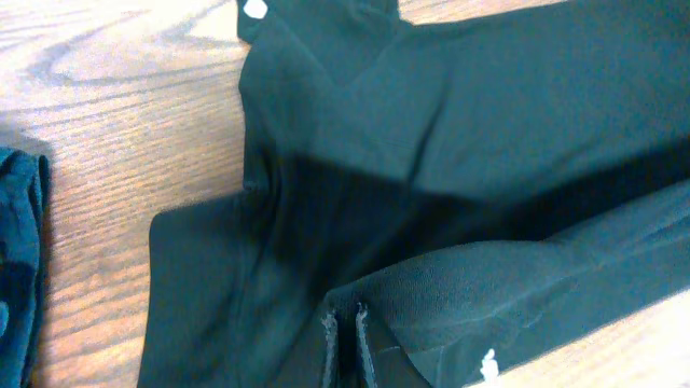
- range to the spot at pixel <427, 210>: 28 cm
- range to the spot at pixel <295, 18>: 33 cm
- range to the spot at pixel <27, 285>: 22 cm
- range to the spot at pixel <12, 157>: 23 cm
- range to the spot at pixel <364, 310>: 8 cm
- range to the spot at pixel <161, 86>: 29 cm
